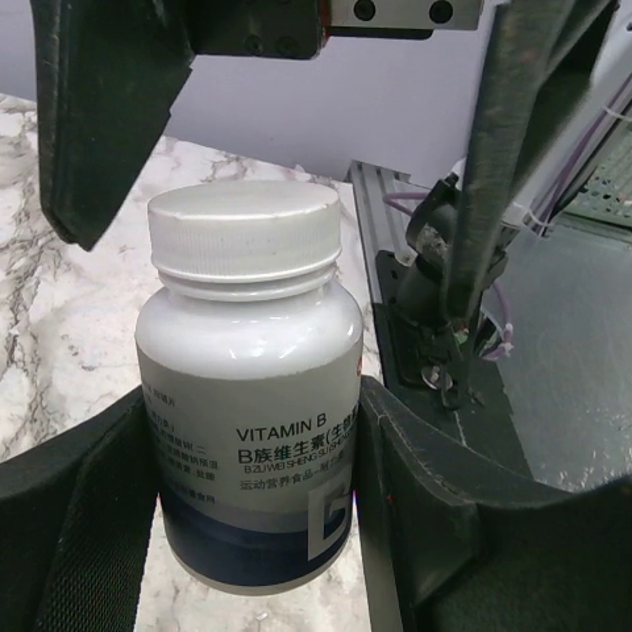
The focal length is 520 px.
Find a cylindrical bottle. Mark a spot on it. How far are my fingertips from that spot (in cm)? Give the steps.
Where the fingertips would meet: at (258, 387), depth ~ 14.9 cm
Cylindrical bottle: at (250, 396), depth ~ 9.6 cm
Ahead = object depth - fingertip depth = 9.6 - 14.9 = -5.3 cm
Right of the fingertips ~ 0.1 cm
Down from the fingertips ~ -0.5 cm
Distance = sqrt(ahead**2 + right**2 + down**2) = sqrt((-5.3)**2 + 0.1**2 + (-0.5)**2) = 5.3 cm
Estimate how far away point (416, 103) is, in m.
0.69
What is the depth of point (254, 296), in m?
0.09
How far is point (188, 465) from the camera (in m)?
0.10
